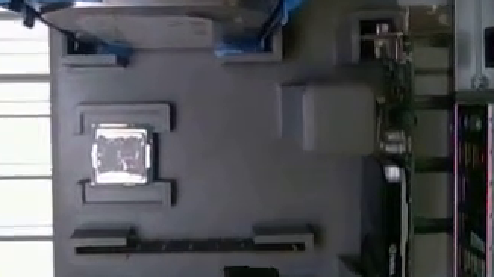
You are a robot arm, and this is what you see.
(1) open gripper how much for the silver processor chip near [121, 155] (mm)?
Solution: Roughly 36 mm.
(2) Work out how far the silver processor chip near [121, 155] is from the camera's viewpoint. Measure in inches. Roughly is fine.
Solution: Roughly 14 in.
